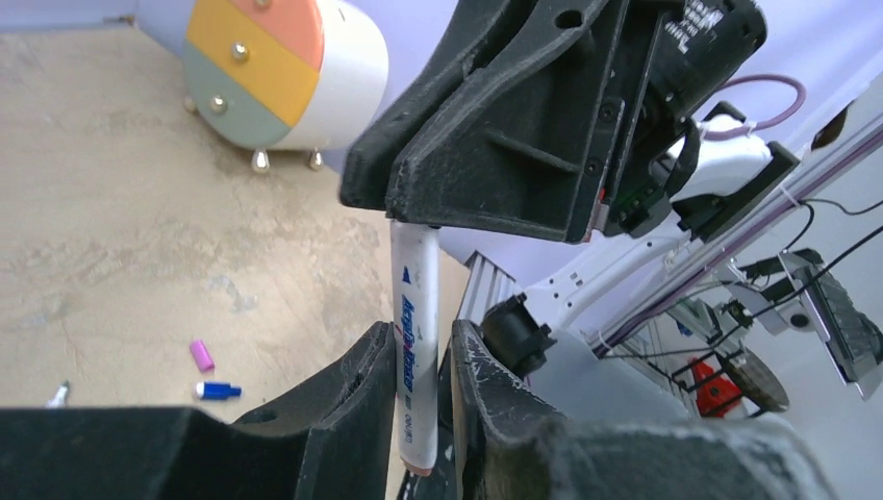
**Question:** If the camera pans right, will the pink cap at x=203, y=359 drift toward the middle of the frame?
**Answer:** No

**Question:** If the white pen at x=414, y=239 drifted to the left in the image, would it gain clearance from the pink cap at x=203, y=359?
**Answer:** No

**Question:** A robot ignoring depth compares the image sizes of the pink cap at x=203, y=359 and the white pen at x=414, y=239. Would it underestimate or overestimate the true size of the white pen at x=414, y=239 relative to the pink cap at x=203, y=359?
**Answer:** Overestimate

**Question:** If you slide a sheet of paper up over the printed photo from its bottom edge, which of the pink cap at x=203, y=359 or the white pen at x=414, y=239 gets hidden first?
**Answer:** The pink cap

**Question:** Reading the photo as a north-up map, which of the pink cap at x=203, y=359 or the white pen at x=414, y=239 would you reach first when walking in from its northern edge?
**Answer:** The white pen

